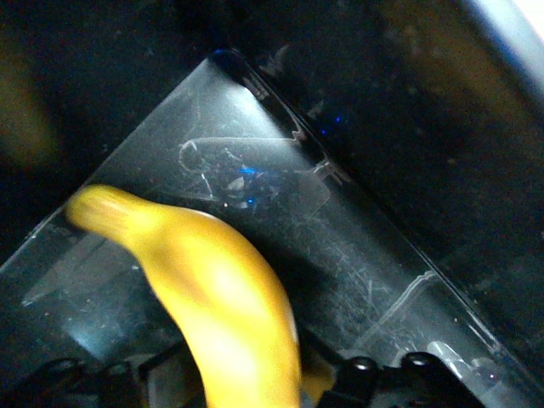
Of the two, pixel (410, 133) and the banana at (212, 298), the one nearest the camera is pixel (410, 133).
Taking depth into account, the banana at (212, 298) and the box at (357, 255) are 7.1 centimetres apart.
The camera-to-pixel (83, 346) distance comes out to 14.7 centimetres.
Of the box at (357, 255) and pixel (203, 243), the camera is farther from the box at (357, 255).
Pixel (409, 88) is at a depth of 6.6 centimetres.
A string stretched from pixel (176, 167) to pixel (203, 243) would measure 4.5 centimetres.
